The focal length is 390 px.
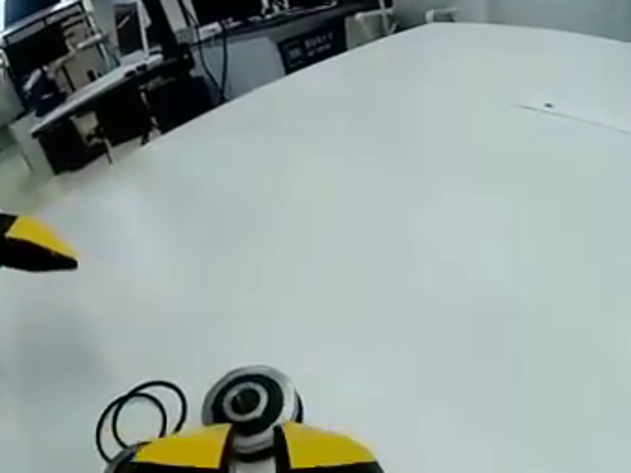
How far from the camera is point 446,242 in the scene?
23.7 centimetres

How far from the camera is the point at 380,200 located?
0.29 m

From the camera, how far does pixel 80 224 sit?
383 millimetres

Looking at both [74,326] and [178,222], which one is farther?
[178,222]

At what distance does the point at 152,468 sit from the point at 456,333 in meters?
0.15

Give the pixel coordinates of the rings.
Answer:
[136, 416]

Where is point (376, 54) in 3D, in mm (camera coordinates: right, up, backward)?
(132, 357, -715)

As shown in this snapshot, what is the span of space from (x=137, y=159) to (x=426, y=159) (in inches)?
15.65

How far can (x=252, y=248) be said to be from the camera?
0.904 feet

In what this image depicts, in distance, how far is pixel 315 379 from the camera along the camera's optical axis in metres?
0.18

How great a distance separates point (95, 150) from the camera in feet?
9.69

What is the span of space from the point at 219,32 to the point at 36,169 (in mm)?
2052

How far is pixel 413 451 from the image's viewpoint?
139mm

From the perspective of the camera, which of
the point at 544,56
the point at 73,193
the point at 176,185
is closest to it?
the point at 176,185

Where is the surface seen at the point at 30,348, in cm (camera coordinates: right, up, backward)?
(-20.8, -8.5, -22.7)

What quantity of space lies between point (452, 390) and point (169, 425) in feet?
0.44

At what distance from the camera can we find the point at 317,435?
0.10m

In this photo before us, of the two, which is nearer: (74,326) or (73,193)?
(74,326)
